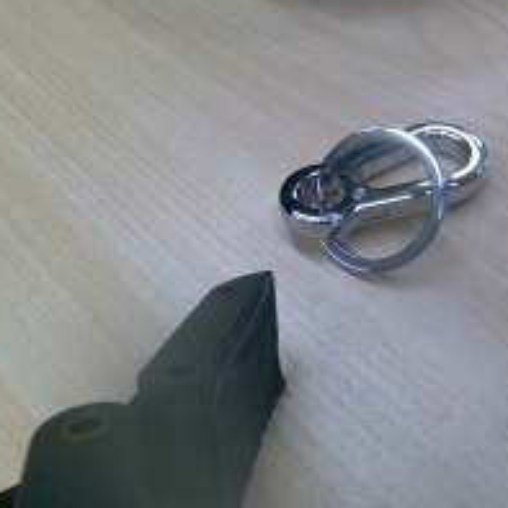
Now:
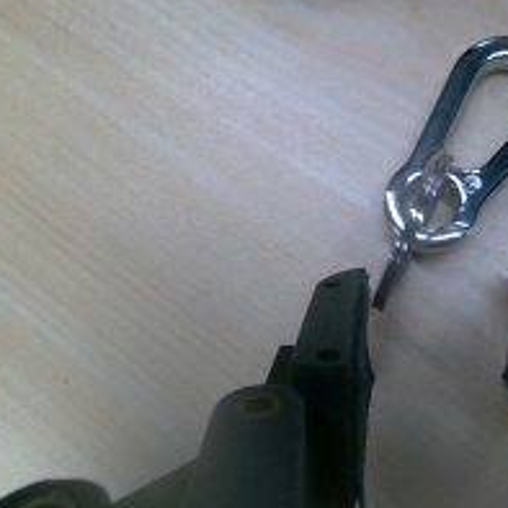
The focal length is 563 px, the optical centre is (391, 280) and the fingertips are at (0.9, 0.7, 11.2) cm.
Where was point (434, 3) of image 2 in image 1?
[431, 26]
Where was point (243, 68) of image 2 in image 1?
[287, 49]
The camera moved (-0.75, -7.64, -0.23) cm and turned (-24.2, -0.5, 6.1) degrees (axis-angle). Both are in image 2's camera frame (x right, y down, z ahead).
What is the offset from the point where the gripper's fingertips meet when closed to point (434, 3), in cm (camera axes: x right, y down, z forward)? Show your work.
Same point in image 1: (431, 26)
Lens distortion: small
Corrected for the turn = (431, 26) rotated by (24.2, 0.5, -6.1) degrees = (398, -361)
Parallax in y = -361 - 3 = -364 px
Pixels from centre = -361 - 280 = -641 px
Depth = (focal length * move down - pixels from centre * move ahead) / parallax = (563 * (-7.64) - (-641) * (-0.23)) / (-364) = (-4301.32 - 147.43) / (-364) = -4448.75 / (-364) = 12.2 cm
Right of the camera = (x - centre x) * depth / focal length = (434 - 391) * 12.2 / 563 = 0.9 cm
Down from the camera = (y - centre y) * depth / focal length = (3 - 280) * 12.2 / 563 = -6.0 cm
Offset = (right, down, depth) - fingertips = (0.9, -6.0, 12.2) - (0.9, 0.7, 11.2) = (0.0, -6.7, 1.0) cm
Is that point where the fingertips would close? no
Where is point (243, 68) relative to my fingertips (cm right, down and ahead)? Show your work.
Same point in image 1: (287, 49)
Lens distortion: small
Corrected for the turn = (287, 49) rotated by (24.2, 0.5, -6.1) degrees = (211, -293)
Parallax in y = -293 - 68 = -361 px
Pixels from centre = -293 - 280 = -573 px
Depth = (focal length * move down - pixels from centre * move ahead) / parallax = (563 * (-7.64) - (-573) * (-0.23)) / (-361) = (-4301.32 - 131.79) / (-361) = -4433.11 / (-361) = 12.3 cm
Right of the camera = (x - centre x) * depth / focal length = (243 - 391) * 12.3 / 563 = -3.2 cm
Down from the camera = (y - centre y) * depth / focal length = (68 - 280) * 12.3 / 563 = -4.6 cm
Offset = (right, down, depth) - fingertips = (-3.2, -4.6, 12.3) - (0.9, 0.7, 11.2) = (-4.1, -5.3, 1.1) cm
Is that point where the fingertips would close? no
